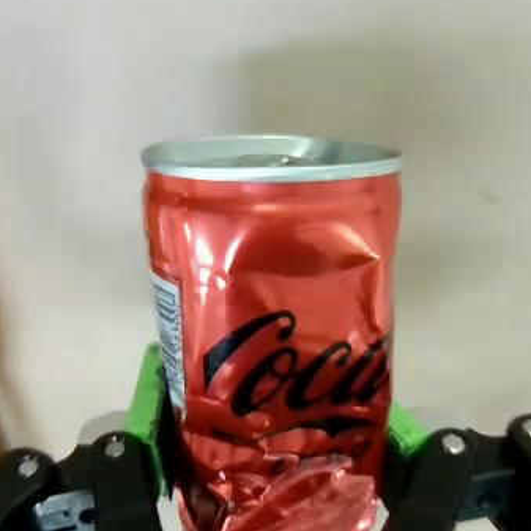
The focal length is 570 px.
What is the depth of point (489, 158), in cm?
15.2
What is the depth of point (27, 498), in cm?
9.1
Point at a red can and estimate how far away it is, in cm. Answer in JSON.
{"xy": [274, 229], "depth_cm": 9.3}
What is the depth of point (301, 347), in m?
0.099
